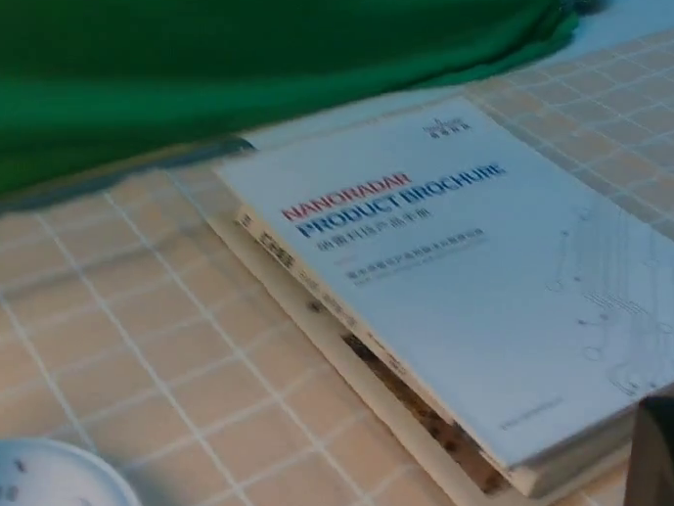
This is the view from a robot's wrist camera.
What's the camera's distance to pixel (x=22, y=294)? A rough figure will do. About 21 in.
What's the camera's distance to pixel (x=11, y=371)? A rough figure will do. About 19 in.
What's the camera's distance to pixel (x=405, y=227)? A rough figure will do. About 20 in.
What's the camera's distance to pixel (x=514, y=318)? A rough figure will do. About 17 in.
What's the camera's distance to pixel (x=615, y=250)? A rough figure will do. About 20 in.
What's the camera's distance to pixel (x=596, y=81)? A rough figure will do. About 32 in.
